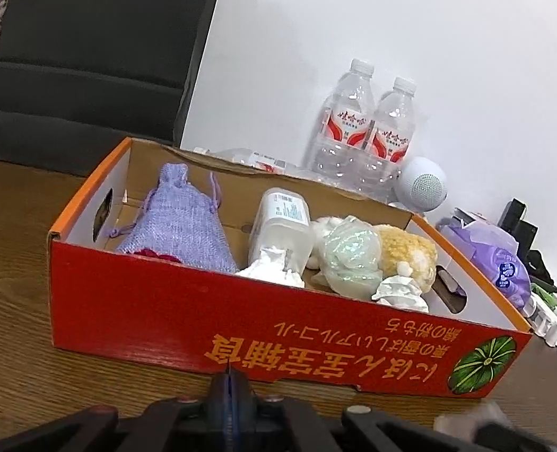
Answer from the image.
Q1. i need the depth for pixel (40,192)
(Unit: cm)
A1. Approx. 35.1 cm

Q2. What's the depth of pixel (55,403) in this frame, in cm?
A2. Approx. 15.2 cm

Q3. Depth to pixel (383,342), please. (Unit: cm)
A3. Approx. 21.3 cm

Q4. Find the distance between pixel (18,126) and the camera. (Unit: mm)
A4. Approx. 388 mm

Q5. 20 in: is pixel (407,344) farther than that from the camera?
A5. No

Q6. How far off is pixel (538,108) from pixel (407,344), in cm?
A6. Approx. 59.1 cm

